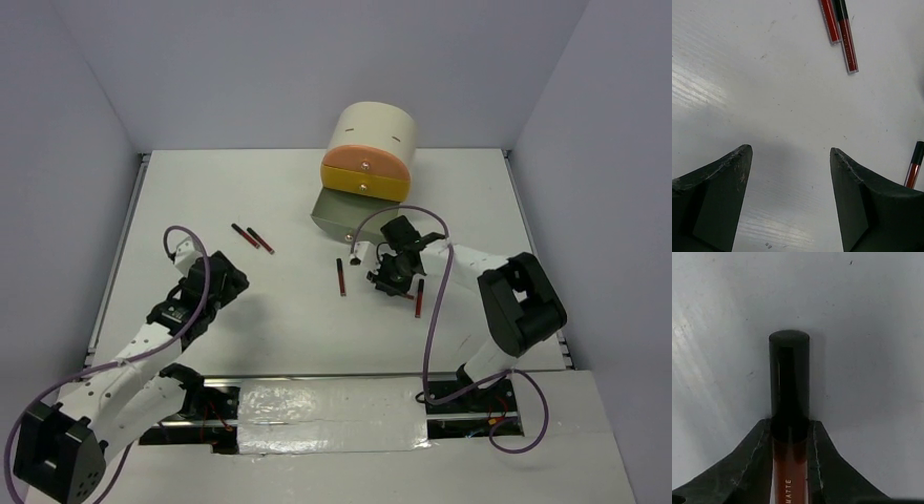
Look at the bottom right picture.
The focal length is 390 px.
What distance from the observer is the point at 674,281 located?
123mm

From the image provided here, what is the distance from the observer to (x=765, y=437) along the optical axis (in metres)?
0.124

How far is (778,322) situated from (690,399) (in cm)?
4.5

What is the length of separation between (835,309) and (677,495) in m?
0.077

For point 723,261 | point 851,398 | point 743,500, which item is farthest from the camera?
point 851,398

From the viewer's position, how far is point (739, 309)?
12.7 cm

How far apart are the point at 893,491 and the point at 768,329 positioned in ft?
0.294

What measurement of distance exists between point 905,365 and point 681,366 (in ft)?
0.259

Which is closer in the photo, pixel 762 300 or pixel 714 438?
pixel 762 300

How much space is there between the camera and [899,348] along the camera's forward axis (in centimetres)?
13.4

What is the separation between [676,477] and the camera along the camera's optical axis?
0.161 m

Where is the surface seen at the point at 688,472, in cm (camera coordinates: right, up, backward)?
(-4.5, -3.9, -16.0)

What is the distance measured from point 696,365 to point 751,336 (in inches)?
0.89

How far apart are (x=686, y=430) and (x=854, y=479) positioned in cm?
8.3

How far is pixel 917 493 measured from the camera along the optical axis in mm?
166

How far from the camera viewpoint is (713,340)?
132 millimetres

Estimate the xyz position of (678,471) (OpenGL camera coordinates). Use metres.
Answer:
(-0.049, -0.039, -0.160)

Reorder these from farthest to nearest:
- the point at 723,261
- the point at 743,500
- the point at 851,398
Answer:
the point at 851,398, the point at 723,261, the point at 743,500

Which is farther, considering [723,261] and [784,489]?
[784,489]

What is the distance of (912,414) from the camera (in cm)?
14.6

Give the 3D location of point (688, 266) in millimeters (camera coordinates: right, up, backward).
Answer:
(-34, 35, -121)

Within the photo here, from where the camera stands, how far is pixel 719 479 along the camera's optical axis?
0.088 metres
